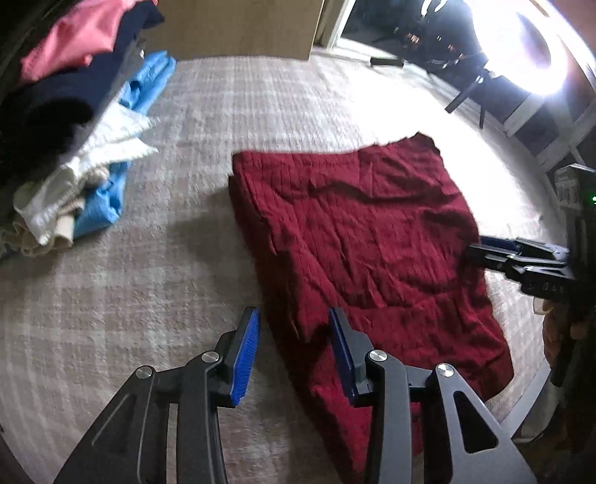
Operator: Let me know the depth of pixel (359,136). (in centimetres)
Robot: 23.7 cm
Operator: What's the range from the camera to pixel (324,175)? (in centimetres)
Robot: 17.2 cm
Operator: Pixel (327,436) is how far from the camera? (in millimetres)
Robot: 117 mm
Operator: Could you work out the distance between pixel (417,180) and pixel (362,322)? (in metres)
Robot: 0.141 m
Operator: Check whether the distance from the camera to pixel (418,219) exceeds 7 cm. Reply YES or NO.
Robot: YES
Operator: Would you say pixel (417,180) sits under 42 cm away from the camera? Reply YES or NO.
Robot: YES
